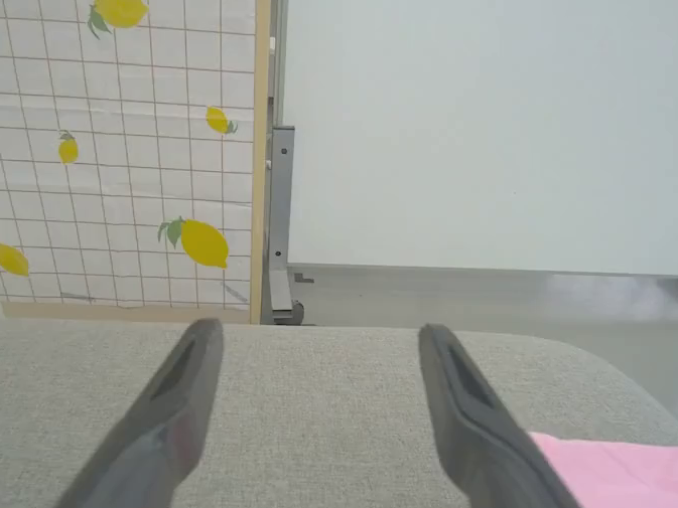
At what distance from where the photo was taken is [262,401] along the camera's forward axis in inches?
11.83

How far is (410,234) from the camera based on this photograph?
3.476ft

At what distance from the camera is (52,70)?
70.4cm

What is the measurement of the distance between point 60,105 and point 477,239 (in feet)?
2.668

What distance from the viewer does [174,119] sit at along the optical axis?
2.471 feet

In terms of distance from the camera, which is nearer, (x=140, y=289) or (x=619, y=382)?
(x=619, y=382)

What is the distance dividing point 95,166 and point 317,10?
44.4cm

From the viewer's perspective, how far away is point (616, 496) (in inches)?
8.02

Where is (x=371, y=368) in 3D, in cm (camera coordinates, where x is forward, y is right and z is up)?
(34.9, 2.3, -8.1)

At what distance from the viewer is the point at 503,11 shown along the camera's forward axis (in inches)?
34.85

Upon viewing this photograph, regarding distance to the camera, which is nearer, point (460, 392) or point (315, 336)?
point (460, 392)

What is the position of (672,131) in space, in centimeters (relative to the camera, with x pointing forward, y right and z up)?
(101.9, 64.6, 23.7)

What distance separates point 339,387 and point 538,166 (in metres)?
0.839

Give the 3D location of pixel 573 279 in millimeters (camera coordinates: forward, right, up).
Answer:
(1227, 559, -63)

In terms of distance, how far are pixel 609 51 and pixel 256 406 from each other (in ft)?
3.109

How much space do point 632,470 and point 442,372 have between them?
0.571ft

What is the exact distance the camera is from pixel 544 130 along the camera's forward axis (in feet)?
3.243

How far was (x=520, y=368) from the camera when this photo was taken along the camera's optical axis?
0.378 meters

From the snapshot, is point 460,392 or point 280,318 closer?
point 460,392

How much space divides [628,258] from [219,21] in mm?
976

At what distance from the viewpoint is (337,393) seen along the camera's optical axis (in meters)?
0.317

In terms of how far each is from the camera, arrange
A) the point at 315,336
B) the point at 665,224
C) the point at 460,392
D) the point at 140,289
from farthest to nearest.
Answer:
the point at 665,224, the point at 140,289, the point at 315,336, the point at 460,392

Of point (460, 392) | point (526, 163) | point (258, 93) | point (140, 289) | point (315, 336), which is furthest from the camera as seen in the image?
point (526, 163)
